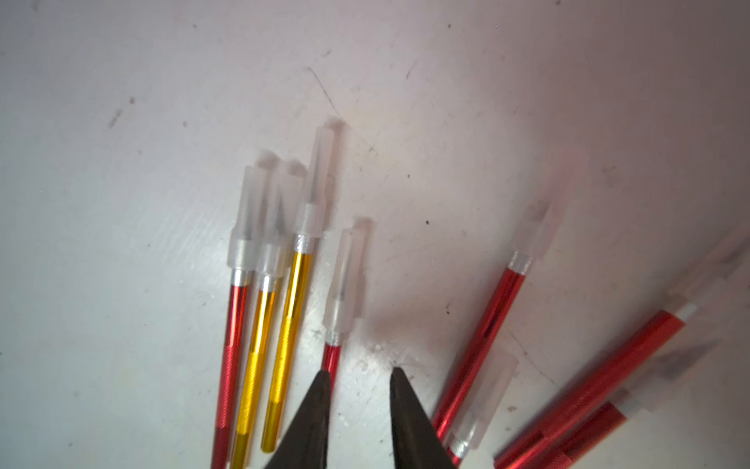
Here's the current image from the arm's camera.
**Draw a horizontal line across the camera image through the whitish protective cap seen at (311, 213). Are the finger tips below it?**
yes

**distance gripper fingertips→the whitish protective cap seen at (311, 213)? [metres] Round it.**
0.07 m

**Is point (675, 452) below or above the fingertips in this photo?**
below

